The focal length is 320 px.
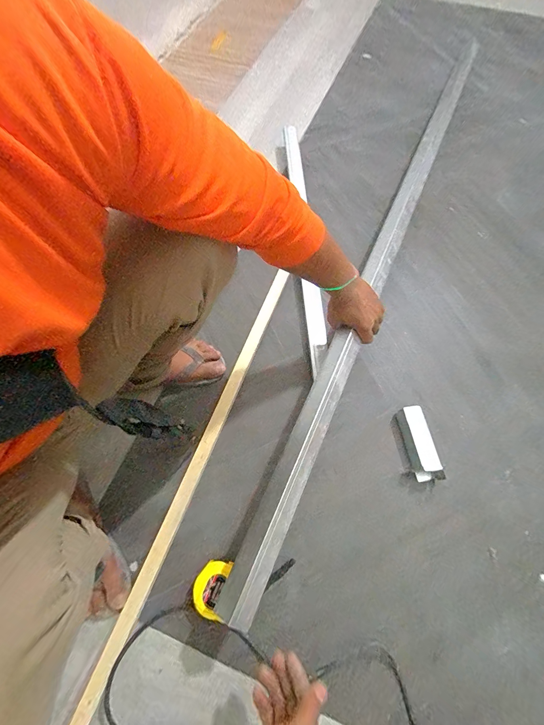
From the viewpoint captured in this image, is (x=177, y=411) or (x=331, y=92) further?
(x=331, y=92)

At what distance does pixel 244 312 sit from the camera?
2.539 ft

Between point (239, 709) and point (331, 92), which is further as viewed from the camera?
point (331, 92)

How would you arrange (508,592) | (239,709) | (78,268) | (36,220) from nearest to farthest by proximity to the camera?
(36,220), (78,268), (239,709), (508,592)

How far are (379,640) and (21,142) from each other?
722 mm

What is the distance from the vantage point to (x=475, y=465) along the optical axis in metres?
0.615

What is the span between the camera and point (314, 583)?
54.1 cm

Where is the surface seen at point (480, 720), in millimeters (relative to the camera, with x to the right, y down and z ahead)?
(304, 522, 464)

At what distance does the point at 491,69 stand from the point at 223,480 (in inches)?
61.16

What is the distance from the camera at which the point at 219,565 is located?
0.525m

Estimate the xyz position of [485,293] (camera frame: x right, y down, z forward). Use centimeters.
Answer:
(50.5, -16.3, 75.4)

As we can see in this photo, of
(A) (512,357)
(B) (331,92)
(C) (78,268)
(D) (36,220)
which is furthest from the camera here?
(B) (331,92)

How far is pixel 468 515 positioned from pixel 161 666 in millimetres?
579

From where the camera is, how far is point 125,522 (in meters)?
0.581

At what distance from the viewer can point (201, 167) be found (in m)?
0.271

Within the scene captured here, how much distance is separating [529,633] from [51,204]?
83.6 cm

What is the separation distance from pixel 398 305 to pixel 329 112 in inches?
32.48

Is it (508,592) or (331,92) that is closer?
(508,592)

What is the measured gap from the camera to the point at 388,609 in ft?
1.715

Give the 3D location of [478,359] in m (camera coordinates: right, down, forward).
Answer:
(0.451, -0.006, 0.695)

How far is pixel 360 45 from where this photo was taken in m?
1.186

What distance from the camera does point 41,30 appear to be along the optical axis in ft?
0.547

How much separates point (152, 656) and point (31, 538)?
38.7 cm
